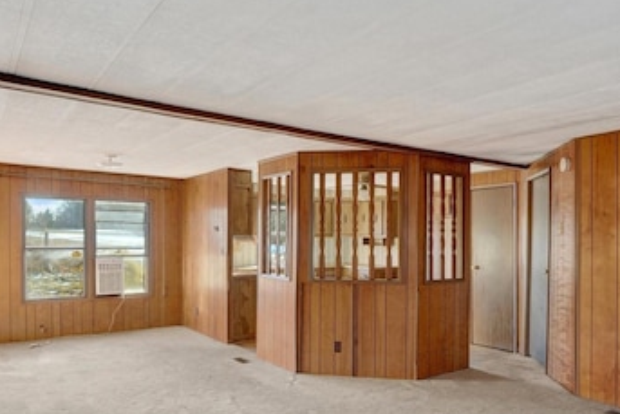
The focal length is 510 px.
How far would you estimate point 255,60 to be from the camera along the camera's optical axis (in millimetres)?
2554

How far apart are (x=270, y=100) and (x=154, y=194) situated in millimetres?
4814

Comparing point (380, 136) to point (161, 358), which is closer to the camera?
point (380, 136)

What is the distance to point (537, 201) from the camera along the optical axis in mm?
5588

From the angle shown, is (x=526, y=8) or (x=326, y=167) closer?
(x=526, y=8)

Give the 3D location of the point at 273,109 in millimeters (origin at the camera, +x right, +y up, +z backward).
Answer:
(-243, 646, -3471)

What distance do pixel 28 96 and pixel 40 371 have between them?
3008 mm

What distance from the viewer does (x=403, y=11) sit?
78.7 inches

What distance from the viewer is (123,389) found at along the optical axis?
4382mm

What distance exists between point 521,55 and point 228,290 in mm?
4941

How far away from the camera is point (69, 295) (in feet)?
22.3

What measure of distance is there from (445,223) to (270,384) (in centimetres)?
241

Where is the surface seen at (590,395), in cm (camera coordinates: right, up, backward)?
(239, -161, -417)

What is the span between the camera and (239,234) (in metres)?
6.80

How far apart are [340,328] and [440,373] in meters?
1.13

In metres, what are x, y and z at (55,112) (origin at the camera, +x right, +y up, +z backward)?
(-1.85, 0.67, -3.76)

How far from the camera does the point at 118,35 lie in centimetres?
226

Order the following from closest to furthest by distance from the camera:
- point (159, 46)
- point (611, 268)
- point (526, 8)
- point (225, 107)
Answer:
point (526, 8) < point (159, 46) < point (225, 107) < point (611, 268)

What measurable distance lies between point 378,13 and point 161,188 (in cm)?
616

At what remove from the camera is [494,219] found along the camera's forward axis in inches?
249

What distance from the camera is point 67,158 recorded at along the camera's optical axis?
5902 mm

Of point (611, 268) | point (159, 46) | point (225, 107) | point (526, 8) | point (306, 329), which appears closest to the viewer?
point (526, 8)

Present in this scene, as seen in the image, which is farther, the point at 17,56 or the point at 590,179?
the point at 590,179
